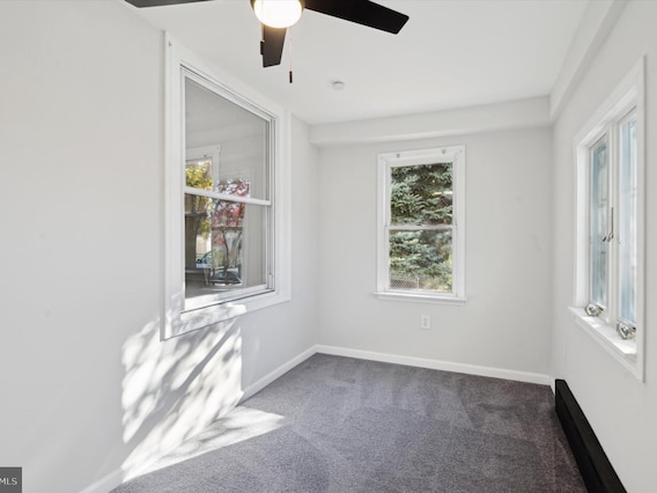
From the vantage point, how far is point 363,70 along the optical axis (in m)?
2.85

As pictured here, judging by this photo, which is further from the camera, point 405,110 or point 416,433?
point 405,110

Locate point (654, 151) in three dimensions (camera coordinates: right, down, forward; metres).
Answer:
(1.21, -0.36, 1.50)

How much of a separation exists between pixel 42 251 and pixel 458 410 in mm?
2938

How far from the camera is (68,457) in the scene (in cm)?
179

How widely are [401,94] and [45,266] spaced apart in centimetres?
286

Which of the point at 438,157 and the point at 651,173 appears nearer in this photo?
the point at 651,173

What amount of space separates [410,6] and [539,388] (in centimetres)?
325

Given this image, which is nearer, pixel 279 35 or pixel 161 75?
pixel 279 35

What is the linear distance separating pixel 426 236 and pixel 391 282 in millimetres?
621

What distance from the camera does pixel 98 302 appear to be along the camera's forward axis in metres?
1.93

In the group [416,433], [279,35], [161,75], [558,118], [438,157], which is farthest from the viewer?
[438,157]

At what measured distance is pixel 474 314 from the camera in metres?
3.88

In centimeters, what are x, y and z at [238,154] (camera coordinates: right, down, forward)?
(-73, -75, 314)

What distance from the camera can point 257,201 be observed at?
3.37 metres

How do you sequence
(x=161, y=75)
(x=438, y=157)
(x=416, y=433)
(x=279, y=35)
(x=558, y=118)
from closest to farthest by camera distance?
1. (x=279, y=35)
2. (x=161, y=75)
3. (x=416, y=433)
4. (x=558, y=118)
5. (x=438, y=157)

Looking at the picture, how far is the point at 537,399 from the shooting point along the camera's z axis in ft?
10.7

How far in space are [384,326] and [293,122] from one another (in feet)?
7.70

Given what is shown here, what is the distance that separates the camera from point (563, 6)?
2120 millimetres

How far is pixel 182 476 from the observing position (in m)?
2.14

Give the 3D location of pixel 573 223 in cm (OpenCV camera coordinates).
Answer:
(172, -16, 282)

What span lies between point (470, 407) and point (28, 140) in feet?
10.8

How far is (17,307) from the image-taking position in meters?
1.58
